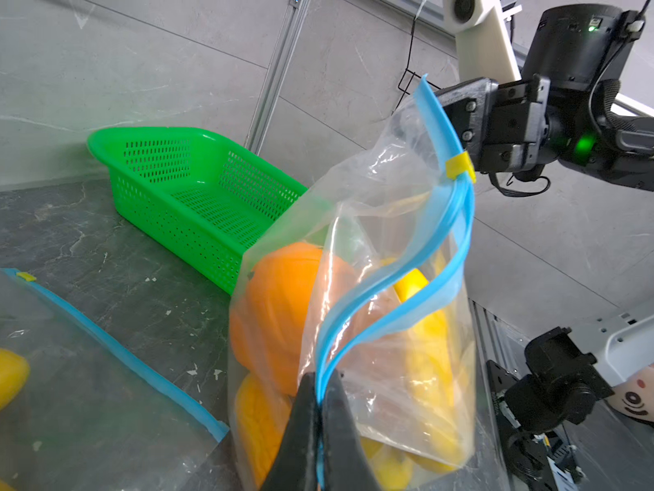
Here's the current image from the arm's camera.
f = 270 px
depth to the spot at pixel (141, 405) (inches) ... 9.3
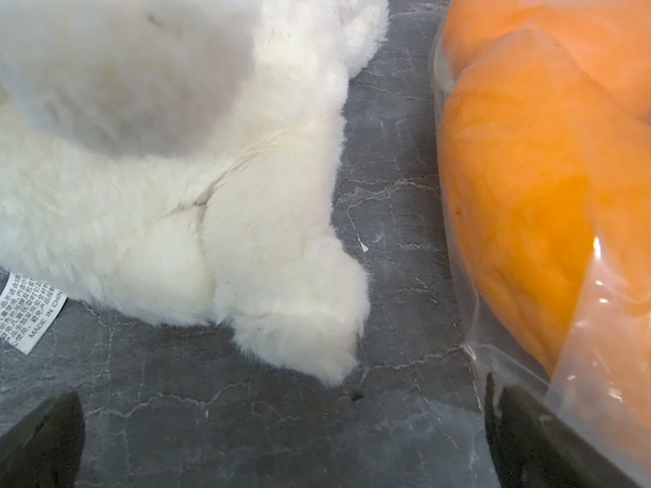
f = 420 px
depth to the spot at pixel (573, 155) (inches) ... 5.2
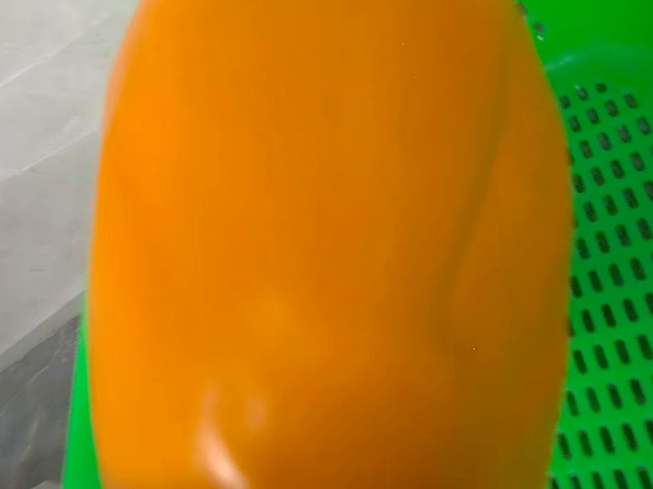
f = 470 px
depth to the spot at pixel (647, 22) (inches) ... 6.3
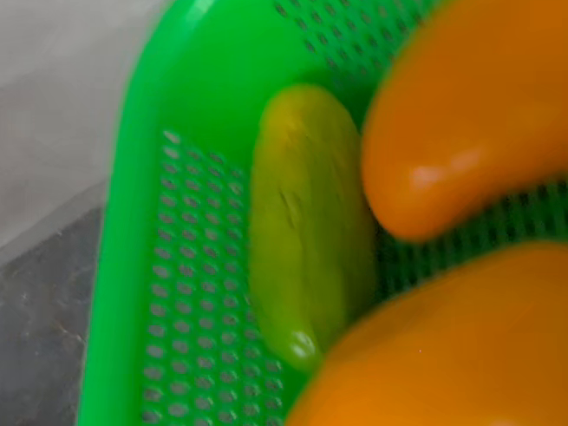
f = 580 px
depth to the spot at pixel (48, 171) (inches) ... 16.2
